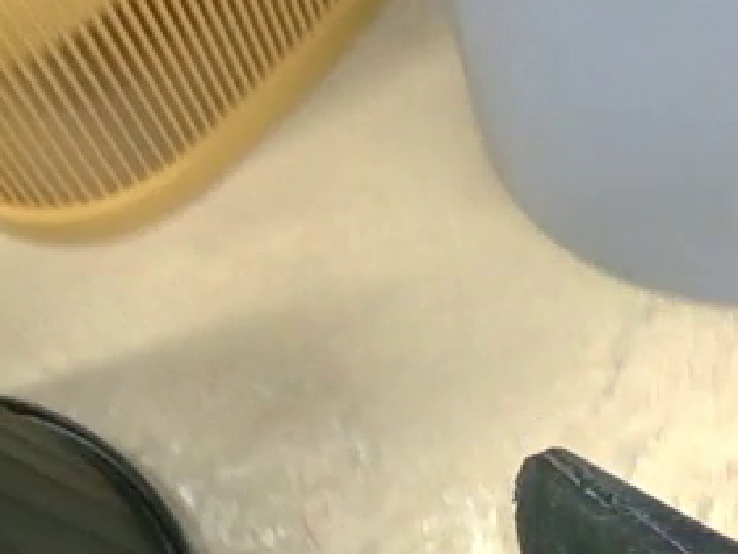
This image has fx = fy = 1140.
What's the depth of point (271,492) in this frame?
A: 20.6 centimetres
B: 10.7 centimetres
C: 76.5 centimetres
D: 39.7 centimetres
D

Please tell me the depth of point (550,45) as seen from the camera.
A: 53.8 centimetres
B: 30.5 centimetres
C: 17.2 centimetres
D: 95.2 centimetres
B

80 centimetres: is point (74,321) farther than that from the camera?
A: No
B: Yes
A

i need the depth for point (169,271)
A: 28.5 centimetres
B: 44.2 centimetres
C: 68.6 centimetres
B

